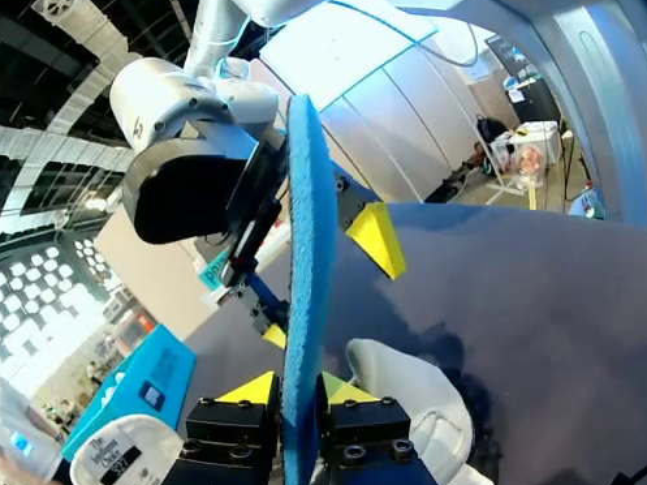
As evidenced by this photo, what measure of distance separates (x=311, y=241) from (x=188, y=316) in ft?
9.101

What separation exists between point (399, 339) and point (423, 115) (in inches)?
94.83

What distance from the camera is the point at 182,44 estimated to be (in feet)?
13.514

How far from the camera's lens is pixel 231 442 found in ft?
0.207

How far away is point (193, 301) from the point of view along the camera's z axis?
93.90 inches

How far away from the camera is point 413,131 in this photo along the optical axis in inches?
85.95

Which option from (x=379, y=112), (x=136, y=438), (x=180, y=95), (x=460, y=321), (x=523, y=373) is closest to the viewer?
(x=136, y=438)

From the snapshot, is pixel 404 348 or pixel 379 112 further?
pixel 379 112

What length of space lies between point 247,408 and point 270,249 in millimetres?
1628

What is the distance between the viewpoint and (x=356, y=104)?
2.039m

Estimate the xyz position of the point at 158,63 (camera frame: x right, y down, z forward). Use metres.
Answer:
(-0.180, -0.213, 0.223)

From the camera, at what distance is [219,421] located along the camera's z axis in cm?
6.5

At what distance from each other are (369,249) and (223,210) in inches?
4.19

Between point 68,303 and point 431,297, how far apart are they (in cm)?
774.9

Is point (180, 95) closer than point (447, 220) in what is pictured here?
Yes

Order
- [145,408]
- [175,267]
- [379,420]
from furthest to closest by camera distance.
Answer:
1. [175,267]
2. [145,408]
3. [379,420]

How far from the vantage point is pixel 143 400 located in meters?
0.363

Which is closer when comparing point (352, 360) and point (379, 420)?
point (379, 420)

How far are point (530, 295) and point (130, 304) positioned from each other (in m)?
4.491

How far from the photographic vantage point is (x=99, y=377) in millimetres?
4458

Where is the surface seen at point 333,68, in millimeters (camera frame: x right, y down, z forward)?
(94, -1157, 1567)

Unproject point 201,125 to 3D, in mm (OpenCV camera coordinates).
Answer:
(-90, -90, 180)

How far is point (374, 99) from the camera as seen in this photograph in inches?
81.03
